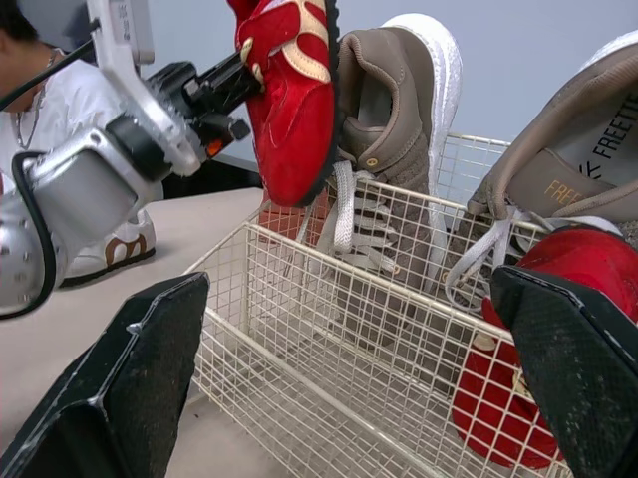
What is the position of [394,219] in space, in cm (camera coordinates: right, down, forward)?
(5.7, -1.7, 29.2)

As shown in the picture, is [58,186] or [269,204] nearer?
[58,186]

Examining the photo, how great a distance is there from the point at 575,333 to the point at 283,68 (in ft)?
0.619

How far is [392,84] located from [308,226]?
116 mm

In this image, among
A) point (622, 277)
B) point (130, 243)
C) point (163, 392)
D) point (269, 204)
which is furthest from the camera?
point (130, 243)

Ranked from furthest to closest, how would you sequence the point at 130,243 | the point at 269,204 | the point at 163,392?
the point at 130,243
the point at 269,204
the point at 163,392

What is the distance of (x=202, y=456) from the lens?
26.0 centimetres

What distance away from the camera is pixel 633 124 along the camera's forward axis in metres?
0.211

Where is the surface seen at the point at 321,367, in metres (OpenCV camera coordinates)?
(0.003, 0.113, 0.349)

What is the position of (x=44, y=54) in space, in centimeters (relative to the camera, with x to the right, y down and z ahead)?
(-58.6, -40.5, 82.6)

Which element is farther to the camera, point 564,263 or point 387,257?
point 387,257

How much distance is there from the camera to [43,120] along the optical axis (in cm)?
82.7

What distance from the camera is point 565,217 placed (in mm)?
212

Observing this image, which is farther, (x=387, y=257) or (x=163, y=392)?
(x=387, y=257)

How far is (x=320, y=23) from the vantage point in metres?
0.201

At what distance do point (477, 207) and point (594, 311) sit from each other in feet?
0.586

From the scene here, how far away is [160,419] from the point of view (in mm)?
72

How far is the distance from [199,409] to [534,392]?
0.877 feet

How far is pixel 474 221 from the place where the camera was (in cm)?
24.8

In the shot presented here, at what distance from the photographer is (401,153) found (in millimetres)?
273

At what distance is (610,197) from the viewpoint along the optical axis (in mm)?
203

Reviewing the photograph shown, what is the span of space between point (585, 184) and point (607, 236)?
2.15 inches

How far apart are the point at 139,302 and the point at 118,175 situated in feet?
0.573
